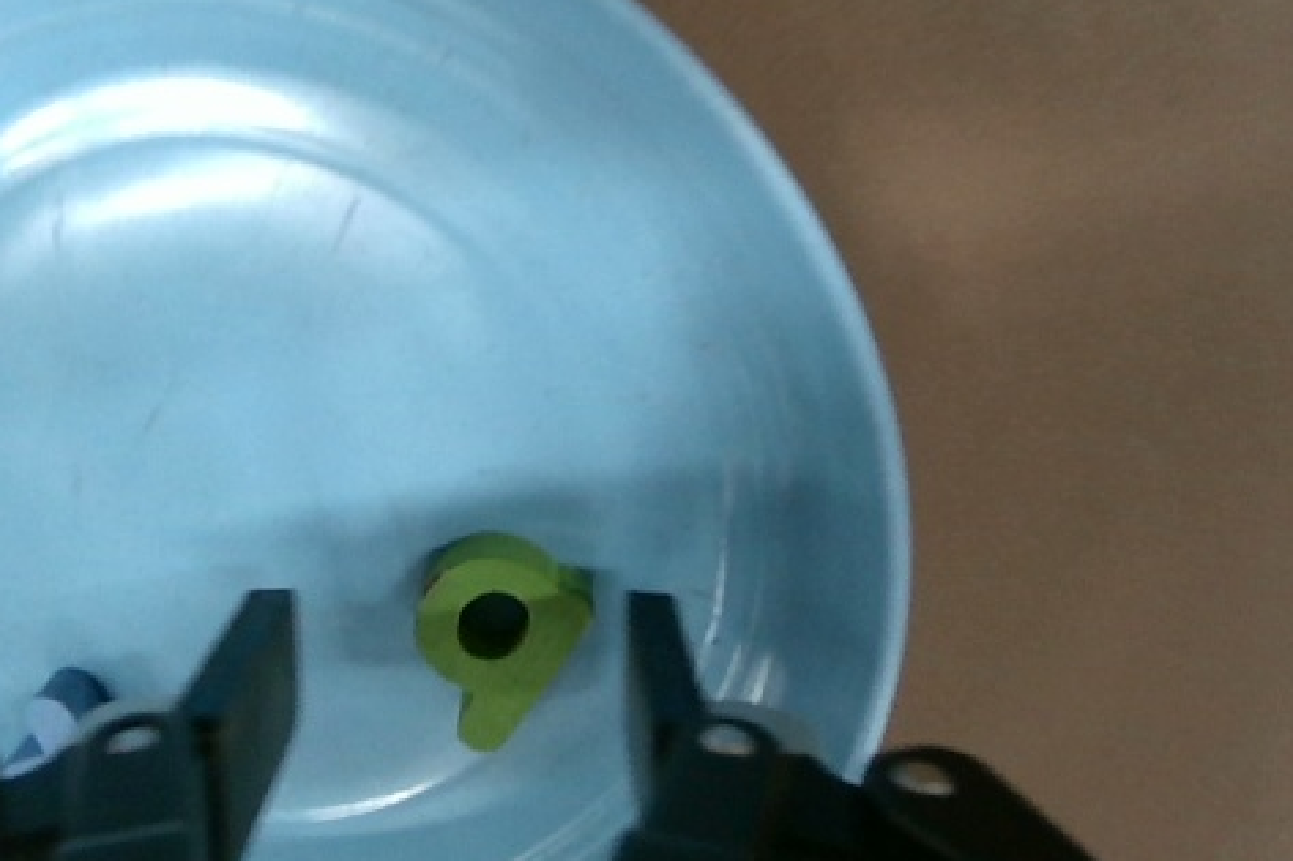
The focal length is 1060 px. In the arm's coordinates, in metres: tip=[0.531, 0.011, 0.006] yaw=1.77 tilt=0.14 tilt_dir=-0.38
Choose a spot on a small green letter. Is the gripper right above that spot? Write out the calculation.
Small green letter: pixel (501, 632)
Going straight down, the gripper lands at: (456, 685)
Gap right in the picture ≈ 0.007 m
Gap up in the picture ≈ 0.008 m
Picture right, in the arm's axes = (cos(yaw), sin(yaw)) = (cos(1.77), sin(1.77)) = (-0.198, 0.980)
Picture up, in the arm's axes = (-sin(yaw), cos(yaw)) = (-0.980, -0.198)
Move = gap right × picture right + gap up × picture up = 0.007 × (-0.198, 0.980) + 0.008 × (-0.980, -0.198) = (-0.009, 0.005) m
Target = tip + move = (0.531, 0.011) + (-0.009, 0.005) = (0.522, 0.016) m
Length of the move = √((-0.009)² + 0.005²) = 0.010 m
Lined up (within 0.02 m)? 0.010 < 0.02, so yes
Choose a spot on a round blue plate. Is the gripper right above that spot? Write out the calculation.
Round blue plate: pixel (189, 165)
Going straight down, the gripper lands at: (456, 685)
Gap right in the picture ≈ -0.038 m
Gap up in the picture ≈ 0.081 m
Picture right, in the arm's axes = (cos(yaw), sin(yaw)) = (cos(1.77), sin(1.77)) = (-0.198, 0.980)
Picture up, in the arm's axes = (-sin(yaw), cos(yaw)) = (-0.980, -0.198)
Move = gap right × picture right + gap up × picture up = -0.038 × (-0.198, 0.980) + 0.081 × (-0.980, -0.198) = (-0.072, -0.053) m
Target = tip + move = (0.531, 0.011) + (-0.072, -0.053) = (0.459, -0.042) m
Length of the move = √((-0.072)² + (-0.053)²) = 0.089 m
Lined up (within 0.02 m)? 0.089 ≥ 0.02, so no
